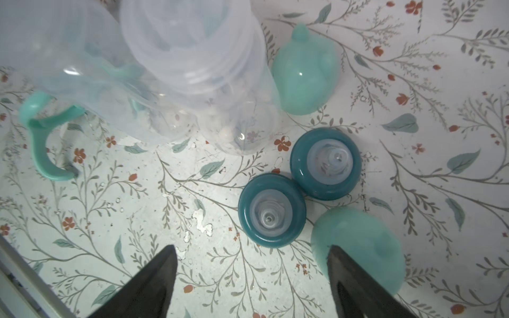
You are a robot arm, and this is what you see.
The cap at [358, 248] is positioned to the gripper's right.
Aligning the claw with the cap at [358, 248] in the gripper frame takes 8.0cm right and 3.1cm down.
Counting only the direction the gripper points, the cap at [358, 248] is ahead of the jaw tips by 3.0cm.
